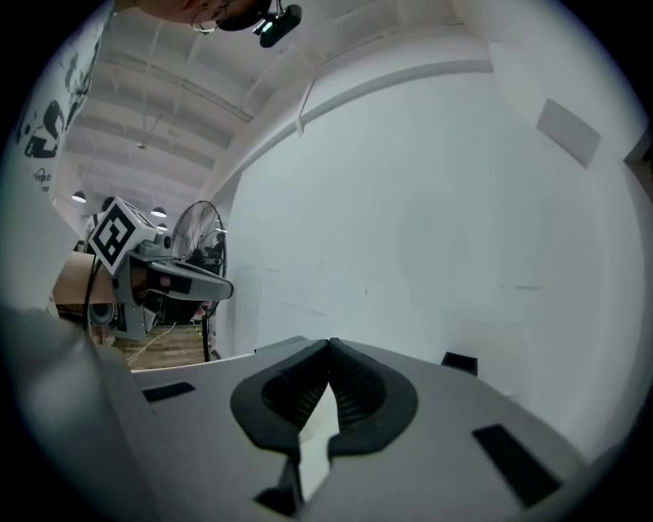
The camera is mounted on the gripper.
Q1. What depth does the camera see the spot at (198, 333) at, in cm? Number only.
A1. 191.4

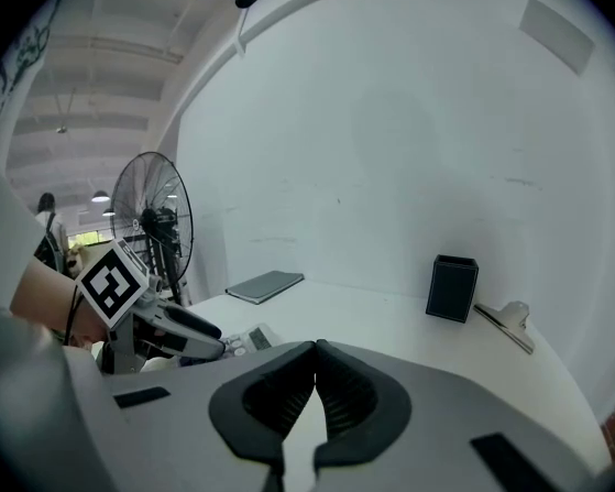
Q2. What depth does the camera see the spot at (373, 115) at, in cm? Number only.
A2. 38.6

